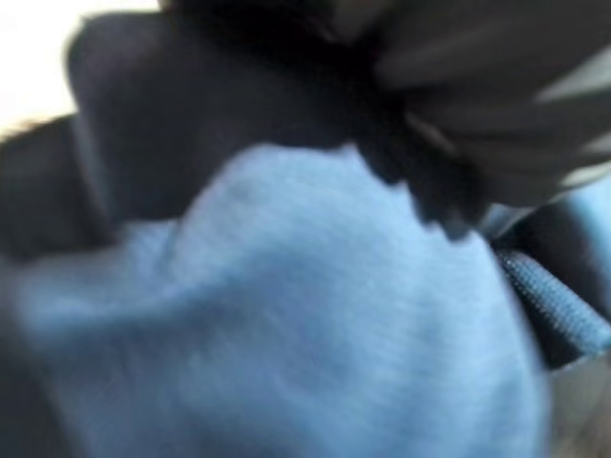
Q1. Need depth of the point at (92, 363) from the camera.
[A] 134 mm
[B] 62 mm
[C] 91 mm
[D] 198 mm
A1. B

Q2. How far off is the point at (462, 135) from whoever took this picture?
[A] 80 mm
[B] 49 mm
A2. A

Q3. Can you measure the point at (92, 363) to the point at (391, 22)?
[A] 143 mm
[B] 96 mm
A3. B

